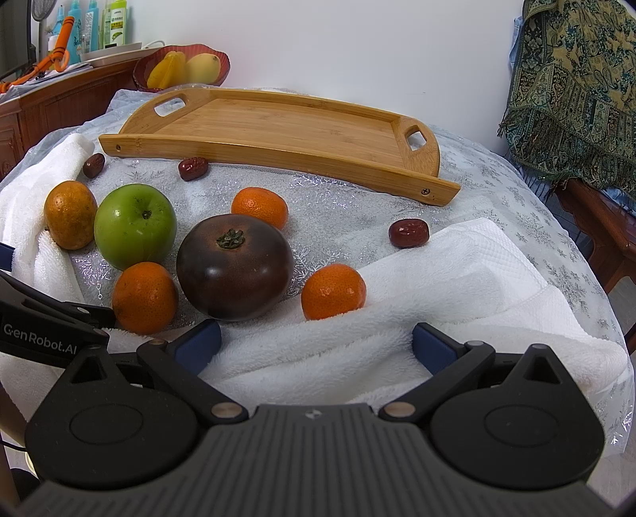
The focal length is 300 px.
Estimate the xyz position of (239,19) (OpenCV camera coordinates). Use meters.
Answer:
(-0.203, -0.629, 0.588)

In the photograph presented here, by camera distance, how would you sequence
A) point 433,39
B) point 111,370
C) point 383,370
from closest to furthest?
point 111,370 → point 383,370 → point 433,39

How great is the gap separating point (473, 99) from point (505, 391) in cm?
81.3

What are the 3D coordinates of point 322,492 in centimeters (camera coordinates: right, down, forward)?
(0.1, 3.7, 3.5)

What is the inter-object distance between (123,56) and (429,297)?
74.5cm

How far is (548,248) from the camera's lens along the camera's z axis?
0.868 feet

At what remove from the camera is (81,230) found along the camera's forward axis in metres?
0.164

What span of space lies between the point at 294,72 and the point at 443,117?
0.413 m

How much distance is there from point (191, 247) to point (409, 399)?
0.420 ft

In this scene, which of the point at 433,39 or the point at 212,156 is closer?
the point at 212,156

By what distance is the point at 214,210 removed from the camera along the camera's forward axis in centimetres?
22.4

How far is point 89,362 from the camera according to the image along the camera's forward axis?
0.217 ft

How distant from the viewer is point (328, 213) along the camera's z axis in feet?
0.758

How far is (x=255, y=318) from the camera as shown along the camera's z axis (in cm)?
15.7

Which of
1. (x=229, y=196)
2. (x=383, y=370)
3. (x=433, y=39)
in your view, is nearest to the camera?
(x=383, y=370)

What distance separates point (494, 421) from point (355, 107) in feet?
1.554

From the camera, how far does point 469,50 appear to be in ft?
1.786

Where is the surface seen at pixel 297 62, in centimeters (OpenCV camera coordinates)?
(-4.6, -50.0, 65.6)

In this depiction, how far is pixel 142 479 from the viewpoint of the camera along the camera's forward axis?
0.033 meters

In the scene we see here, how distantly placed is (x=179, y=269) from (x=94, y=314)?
0.059 m

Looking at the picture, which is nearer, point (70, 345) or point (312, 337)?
point (70, 345)

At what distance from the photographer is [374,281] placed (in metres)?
0.184
